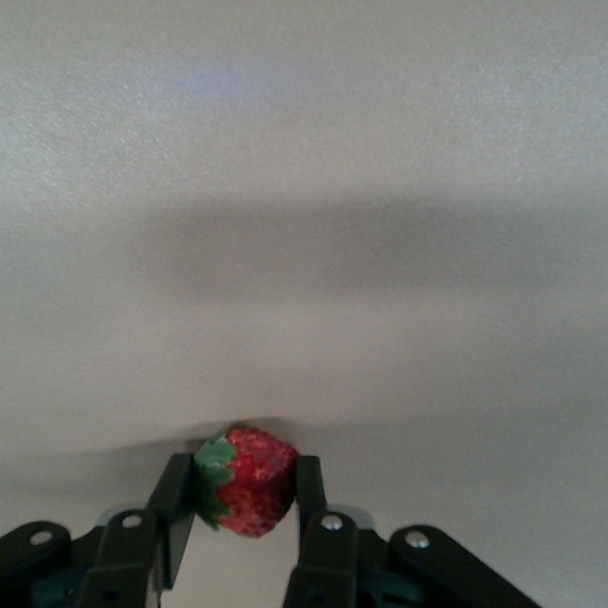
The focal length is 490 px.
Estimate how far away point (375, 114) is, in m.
0.15
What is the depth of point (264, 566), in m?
0.18
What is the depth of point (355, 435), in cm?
17.1
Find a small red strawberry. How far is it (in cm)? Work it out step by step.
Position in the image: (247, 481)
Endpoints: (240, 535), (248, 425)
Size in the image = √((248 − 240)² + (535 − 425)²) = 110 px
Physical size ≈ 3.3 cm
Distance from the camera = focal length × physical size ÷ size in the image = 490 × 3.3 ÷ 110 = 14.7 cm
